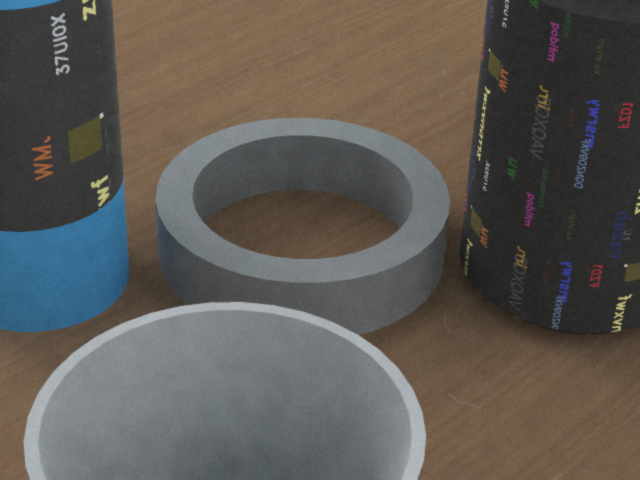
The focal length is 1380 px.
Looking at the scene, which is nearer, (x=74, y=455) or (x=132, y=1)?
(x=74, y=455)

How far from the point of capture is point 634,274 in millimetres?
435

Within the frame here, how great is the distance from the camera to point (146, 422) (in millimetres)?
333

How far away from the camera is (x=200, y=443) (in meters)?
0.34

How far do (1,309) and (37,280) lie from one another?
0.02 meters

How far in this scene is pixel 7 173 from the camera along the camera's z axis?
41.2 cm

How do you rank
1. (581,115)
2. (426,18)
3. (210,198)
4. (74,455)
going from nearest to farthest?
(74,455) < (581,115) < (210,198) < (426,18)

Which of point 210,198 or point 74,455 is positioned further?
point 210,198

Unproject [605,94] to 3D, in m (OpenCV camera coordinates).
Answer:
(0.082, -0.042, 0.396)

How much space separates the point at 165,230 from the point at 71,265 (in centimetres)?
3.6

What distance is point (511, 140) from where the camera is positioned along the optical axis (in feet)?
1.38

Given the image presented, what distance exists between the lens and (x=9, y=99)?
397mm

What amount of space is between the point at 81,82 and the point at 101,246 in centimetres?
6.1

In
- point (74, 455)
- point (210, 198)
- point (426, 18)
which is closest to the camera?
point (74, 455)

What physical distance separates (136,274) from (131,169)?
6.6 centimetres

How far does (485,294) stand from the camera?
459mm

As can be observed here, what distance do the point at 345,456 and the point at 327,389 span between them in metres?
0.02

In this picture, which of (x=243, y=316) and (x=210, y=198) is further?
(x=210, y=198)

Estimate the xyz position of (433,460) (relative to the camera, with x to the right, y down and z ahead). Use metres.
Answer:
(0.033, 0.065, 0.406)

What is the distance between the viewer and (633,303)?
1.451ft

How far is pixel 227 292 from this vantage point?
1.456 ft

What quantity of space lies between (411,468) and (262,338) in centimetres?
5.9

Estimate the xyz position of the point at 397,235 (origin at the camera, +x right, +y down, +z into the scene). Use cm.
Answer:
(2.6, -0.1, 45.6)
